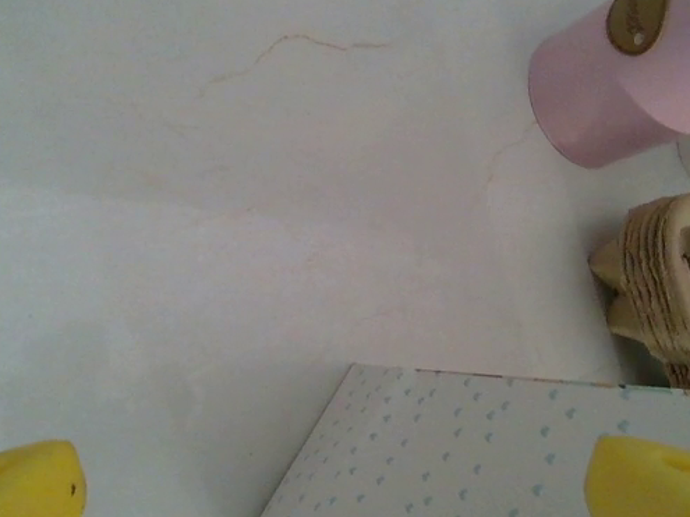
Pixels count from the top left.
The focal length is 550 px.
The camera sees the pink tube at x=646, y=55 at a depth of 0.317m.
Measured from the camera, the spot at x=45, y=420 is 0.231m away.
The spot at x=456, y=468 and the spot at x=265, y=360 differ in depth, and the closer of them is the spot at x=456, y=468.
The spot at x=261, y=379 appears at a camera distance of 0.276m.
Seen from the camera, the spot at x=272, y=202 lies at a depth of 0.294m.
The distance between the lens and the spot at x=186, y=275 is 0.268m.
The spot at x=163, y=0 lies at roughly 0.284m from the camera.
